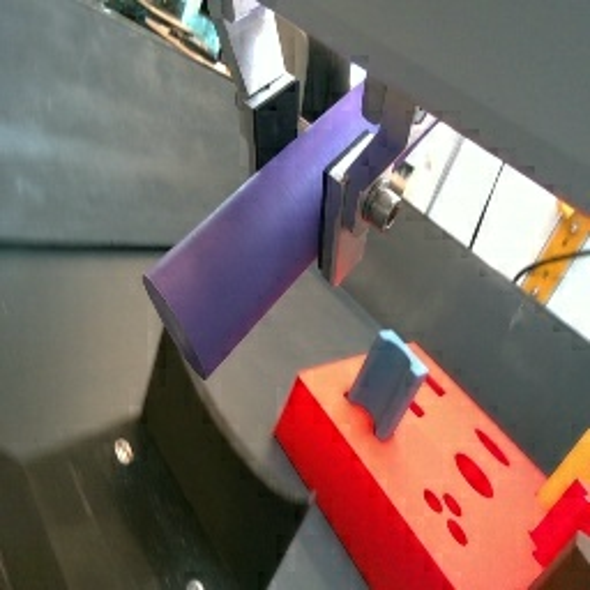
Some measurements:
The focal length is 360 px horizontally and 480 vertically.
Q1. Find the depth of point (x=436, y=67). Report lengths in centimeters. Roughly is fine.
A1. 6

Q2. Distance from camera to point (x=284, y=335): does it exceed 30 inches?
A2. No

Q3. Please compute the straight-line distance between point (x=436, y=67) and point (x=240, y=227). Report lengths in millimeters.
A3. 64

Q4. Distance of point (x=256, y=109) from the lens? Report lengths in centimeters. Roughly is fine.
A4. 13

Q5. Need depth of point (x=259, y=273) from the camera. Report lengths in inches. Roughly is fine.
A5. 4

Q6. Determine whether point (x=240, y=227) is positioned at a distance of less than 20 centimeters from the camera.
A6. Yes

